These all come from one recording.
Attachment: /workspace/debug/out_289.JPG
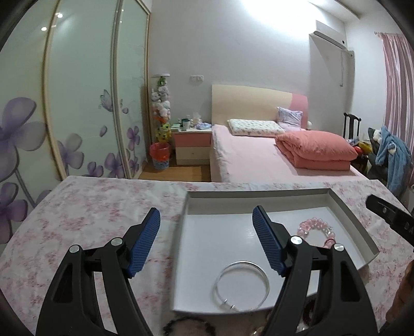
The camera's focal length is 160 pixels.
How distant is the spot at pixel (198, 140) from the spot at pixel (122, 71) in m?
Best guess: 1.21 metres.
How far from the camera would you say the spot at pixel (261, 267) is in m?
Around 0.18 metres.
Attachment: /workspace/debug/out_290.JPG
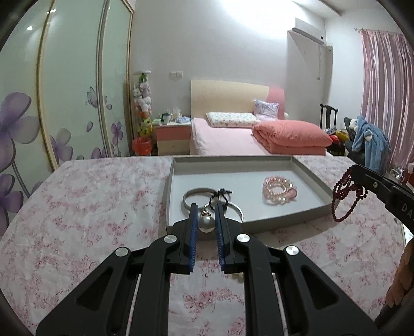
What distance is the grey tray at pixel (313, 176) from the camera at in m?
Approximately 0.33 metres.
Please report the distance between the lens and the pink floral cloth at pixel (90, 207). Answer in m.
That's 0.25 metres.
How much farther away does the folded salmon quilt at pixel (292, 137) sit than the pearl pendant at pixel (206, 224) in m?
Around 1.08 metres, I think.
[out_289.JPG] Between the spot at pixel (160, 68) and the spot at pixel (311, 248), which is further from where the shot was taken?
The spot at pixel (160, 68) lies farther out.
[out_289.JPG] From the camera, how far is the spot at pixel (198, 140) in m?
Its depth is about 1.94 metres.
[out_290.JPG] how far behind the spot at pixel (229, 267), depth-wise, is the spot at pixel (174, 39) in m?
It's 1.61 metres deeper.
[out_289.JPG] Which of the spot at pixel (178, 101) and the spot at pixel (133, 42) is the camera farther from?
The farther one is the spot at pixel (178, 101).
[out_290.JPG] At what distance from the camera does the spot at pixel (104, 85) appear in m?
1.19 metres or so.
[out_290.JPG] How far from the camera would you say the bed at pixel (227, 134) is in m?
I'd say 1.65 metres.
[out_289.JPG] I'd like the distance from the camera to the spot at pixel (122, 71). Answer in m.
Around 1.21 metres.
